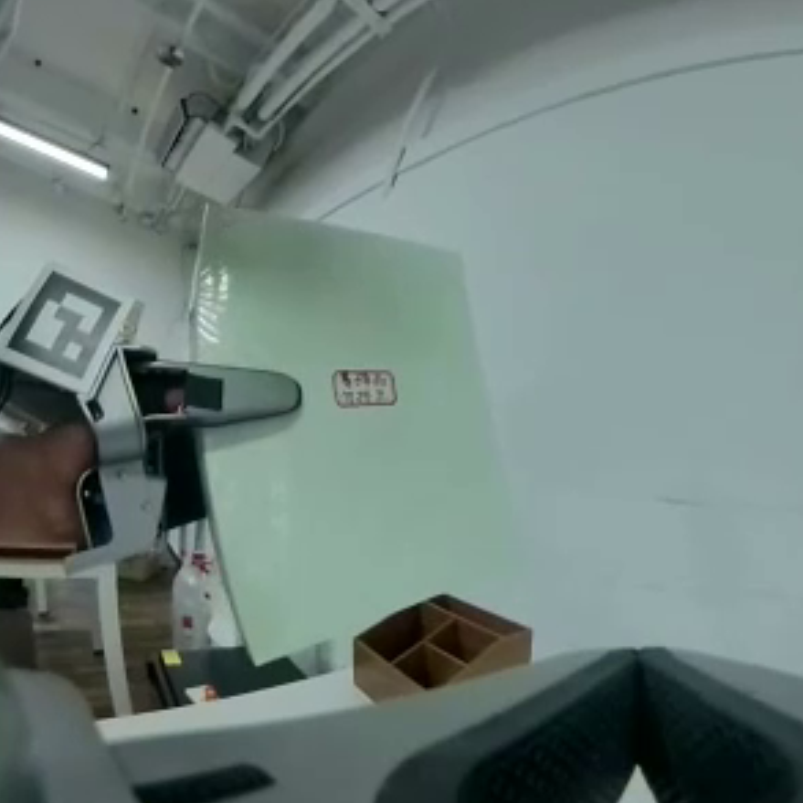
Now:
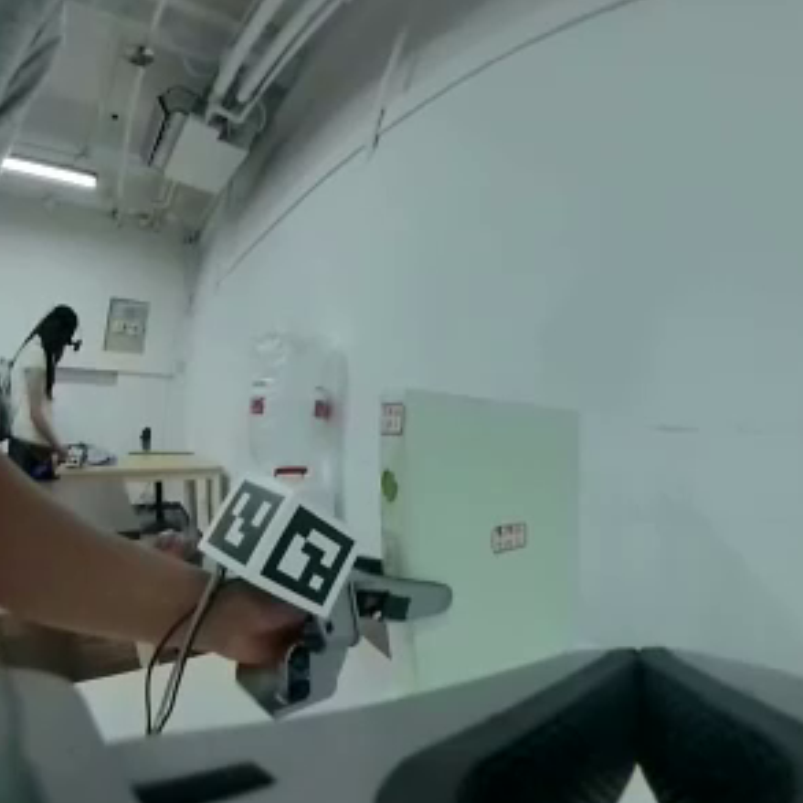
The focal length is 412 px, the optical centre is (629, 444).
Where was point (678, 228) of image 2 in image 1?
[690, 309]
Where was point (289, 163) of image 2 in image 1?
[300, 186]
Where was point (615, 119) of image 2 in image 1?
[635, 193]
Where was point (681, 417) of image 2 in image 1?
[684, 491]
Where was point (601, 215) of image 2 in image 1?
[617, 287]
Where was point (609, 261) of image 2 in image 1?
[622, 333]
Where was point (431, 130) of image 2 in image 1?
[451, 177]
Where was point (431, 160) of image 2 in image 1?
[449, 208]
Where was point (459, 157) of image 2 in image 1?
[477, 209]
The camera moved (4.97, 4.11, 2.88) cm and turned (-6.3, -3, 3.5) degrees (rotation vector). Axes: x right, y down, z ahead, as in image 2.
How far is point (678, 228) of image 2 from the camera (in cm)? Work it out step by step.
In image 1: (690, 309)
Lens distortion: too large to triangulate
Estimated depth ~ 69.2 cm
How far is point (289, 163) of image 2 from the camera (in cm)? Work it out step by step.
In image 1: (300, 186)
Lens distortion: too large to triangulate
Estimated depth ~ 185.2 cm
